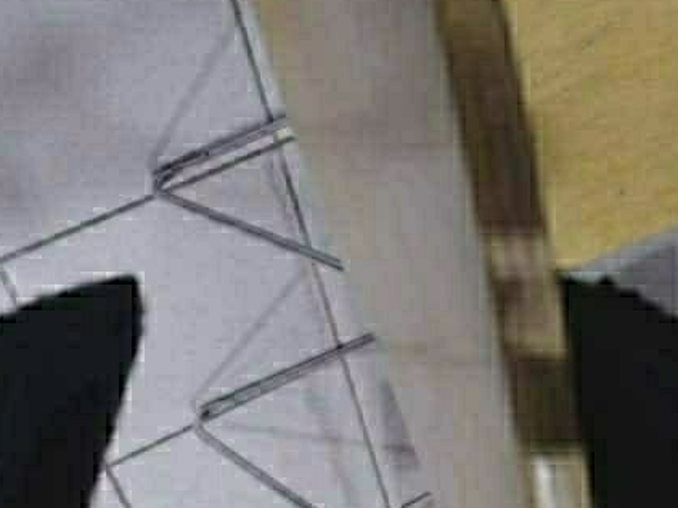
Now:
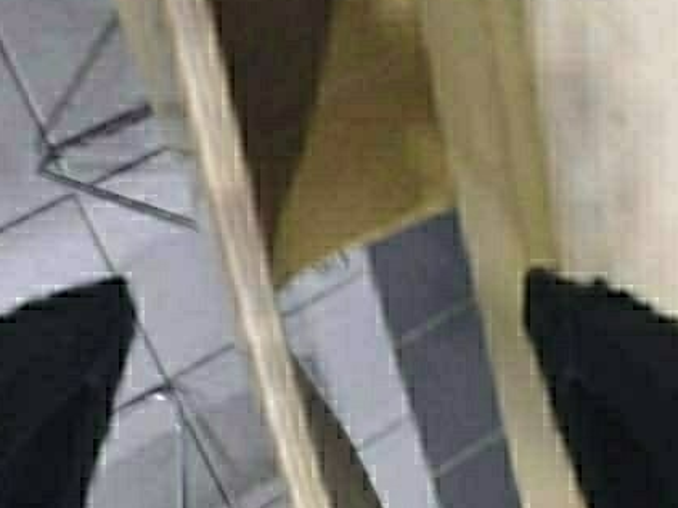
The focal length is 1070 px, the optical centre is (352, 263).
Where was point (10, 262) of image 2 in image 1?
[150, 267]
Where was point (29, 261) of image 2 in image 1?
[169, 265]
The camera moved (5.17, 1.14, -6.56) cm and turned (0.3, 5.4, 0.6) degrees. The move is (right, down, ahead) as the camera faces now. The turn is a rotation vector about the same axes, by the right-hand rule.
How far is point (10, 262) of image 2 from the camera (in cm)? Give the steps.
In image 1: (150, 267)
Lens distortion: small
Corrected for the turn = (150, 267) rotated by (-0.3, -5.4, -0.6) degrees = (43, 275)
Disparity in x = 43 − 10 = 33 px
Pixels from centre = 43 − 352 = -309 px
Depth = (focal length × move right − pixels from centre × move ahead) ÷ disparity = (1070 × 5.17 − (-309) × (-6.56)) ÷ 33 = (5531.9 − 2027.04) ÷ 33 = 3504.86 ÷ 33 = 106.2 cm
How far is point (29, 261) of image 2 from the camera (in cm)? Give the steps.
In image 1: (169, 265)
Lens distortion: small
Corrected for the turn = (169, 265) rotated by (-0.3, -5.4, -0.6) degrees = (63, 273)
Disparity in x = 63 − 29 = 34 px
Pixels from centre = 63 − 352 = -289 px
Depth = (focal length × move right − pixels from centre × move ahead) ÷ disparity = (1070 × 5.17 − (-289) × (-6.56)) ÷ 34 = (5531.9 − 1895.84) ÷ 34 = 3636.06 ÷ 34 = 106.9 cm
